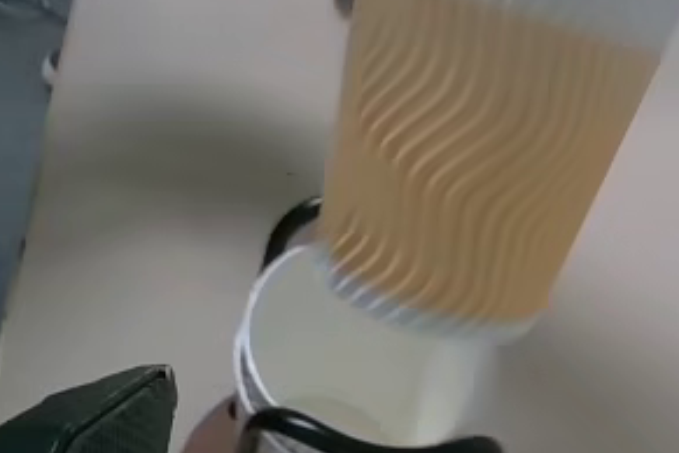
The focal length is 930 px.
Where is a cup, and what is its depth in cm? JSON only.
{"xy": [516, 17], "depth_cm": 16.3}
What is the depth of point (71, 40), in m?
0.425
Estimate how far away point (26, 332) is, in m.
0.337
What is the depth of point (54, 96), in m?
0.404
